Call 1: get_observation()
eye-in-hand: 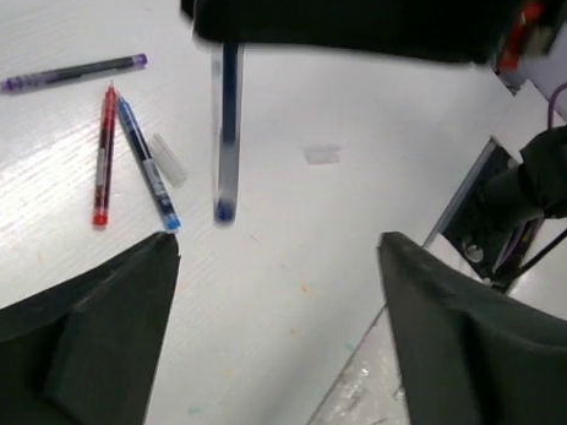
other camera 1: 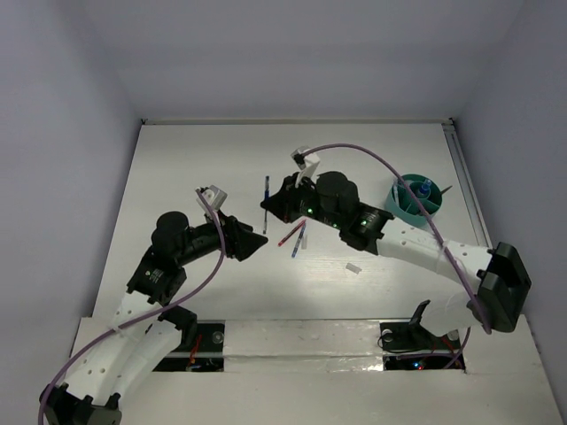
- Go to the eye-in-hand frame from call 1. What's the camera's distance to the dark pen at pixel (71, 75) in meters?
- 0.369 m
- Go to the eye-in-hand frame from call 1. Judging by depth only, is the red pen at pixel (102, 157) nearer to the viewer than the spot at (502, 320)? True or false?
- false
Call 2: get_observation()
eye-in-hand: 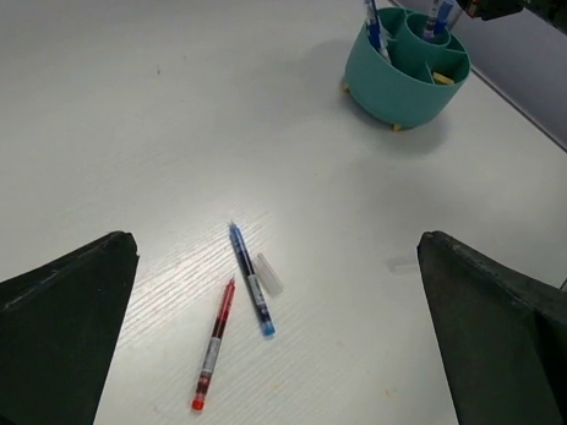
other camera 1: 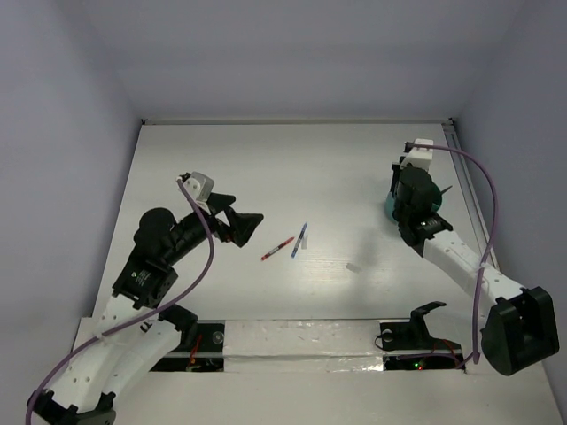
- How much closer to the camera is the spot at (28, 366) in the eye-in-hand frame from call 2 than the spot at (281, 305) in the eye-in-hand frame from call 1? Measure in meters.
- 0.299 m
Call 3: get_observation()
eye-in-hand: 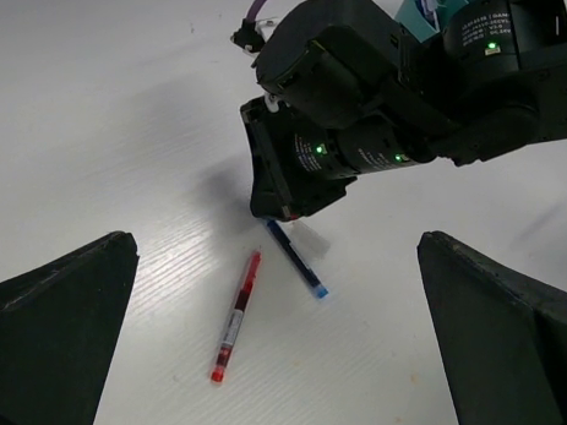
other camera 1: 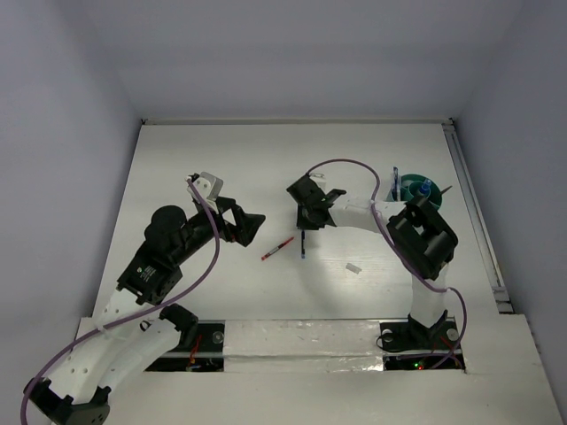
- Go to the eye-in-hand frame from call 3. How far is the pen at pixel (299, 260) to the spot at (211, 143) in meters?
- 0.148 m
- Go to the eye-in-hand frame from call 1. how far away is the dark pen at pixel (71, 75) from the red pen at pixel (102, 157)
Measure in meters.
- 0.073 m
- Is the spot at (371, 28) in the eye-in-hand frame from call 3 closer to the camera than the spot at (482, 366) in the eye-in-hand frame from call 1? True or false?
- false
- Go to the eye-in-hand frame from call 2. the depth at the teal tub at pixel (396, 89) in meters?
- 0.569 m
